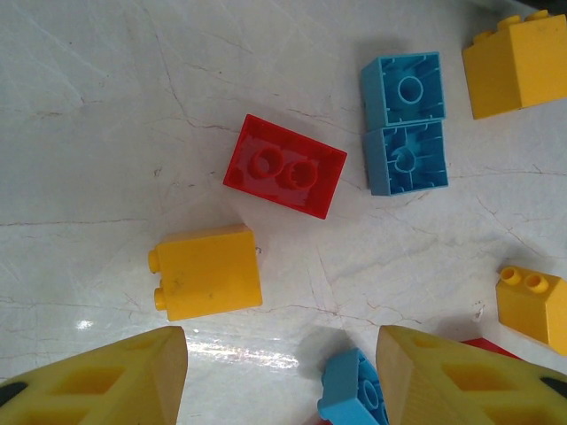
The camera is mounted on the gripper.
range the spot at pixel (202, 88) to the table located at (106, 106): 4 centimetres
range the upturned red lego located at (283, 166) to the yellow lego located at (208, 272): 6 centimetres
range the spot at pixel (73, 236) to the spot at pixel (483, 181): 22 centimetres
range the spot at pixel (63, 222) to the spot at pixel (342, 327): 15 centimetres
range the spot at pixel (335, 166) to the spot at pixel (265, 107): 5 centimetres
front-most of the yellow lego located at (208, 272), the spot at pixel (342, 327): The yellow lego located at (208, 272)
